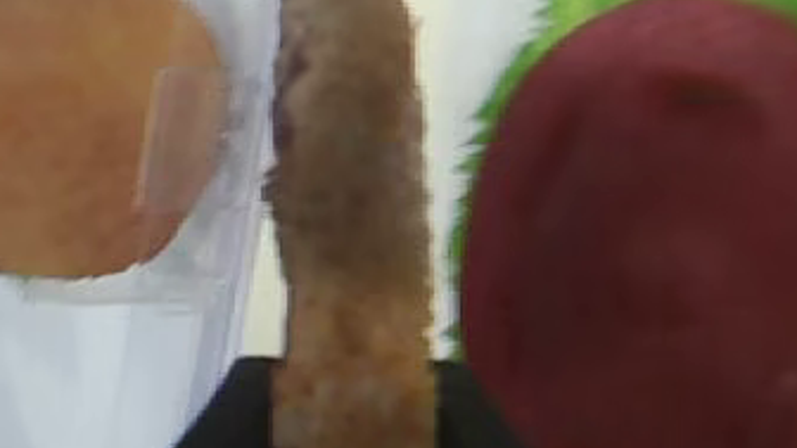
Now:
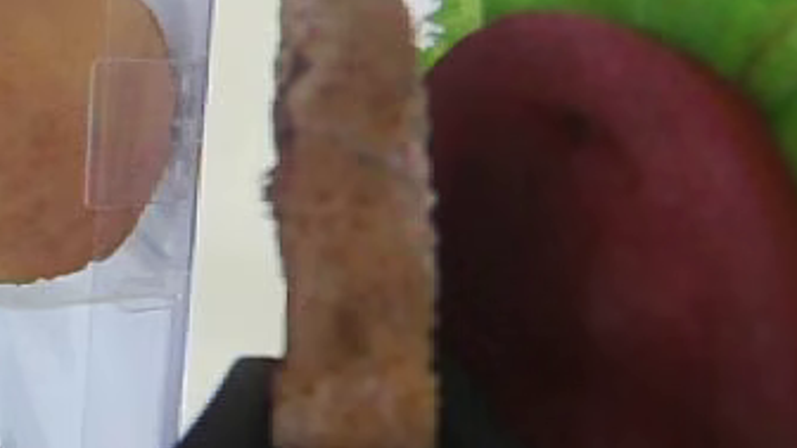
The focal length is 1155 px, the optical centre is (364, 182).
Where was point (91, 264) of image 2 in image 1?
[134, 265]
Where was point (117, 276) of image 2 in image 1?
[155, 279]
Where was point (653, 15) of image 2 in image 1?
[763, 2]
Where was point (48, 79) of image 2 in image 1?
[115, 85]
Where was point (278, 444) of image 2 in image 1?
on the gripper
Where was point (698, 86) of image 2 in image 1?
out of view
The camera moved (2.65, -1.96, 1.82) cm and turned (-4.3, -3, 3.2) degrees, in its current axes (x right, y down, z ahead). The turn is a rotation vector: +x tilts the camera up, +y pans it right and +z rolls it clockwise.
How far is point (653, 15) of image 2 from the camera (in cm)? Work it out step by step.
Match in image 1: (763, 2)
Lens distortion: small
Corrected for the turn = (763, 2) rotated by (4.3, 3, -3.2) degrees = (825, -117)
Parallax in x = 825 - 653 = 172 px
Pixels from centre = 825 - 364 = 461 px
Depth = (focal length * move right - pixels from centre * move ahead) / parallax = (1155 * 2.65 - 461 * 1.82) / 172 = (3060.75 - 839.02) / 172 = 2221.73 / 172 = 12.9 cm
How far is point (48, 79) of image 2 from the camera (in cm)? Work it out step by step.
Match in image 1: (115, 85)
Lens distortion: small
Corrected for the turn = (115, 85) rotated by (4.3, 3, -3.2) degrees = (168, 11)
Parallax in x = 168 - 48 = 120 px
Pixels from centre = 168 - 364 = -196 px
Depth = (focal length * move right - pixels from centre * move ahead) / parallax = (1155 * 2.65 - (-196) * 1.82) / 120 = (3060.75 - (-356.72)) / 120 = 3417.47 / 120 = 28.5 cm
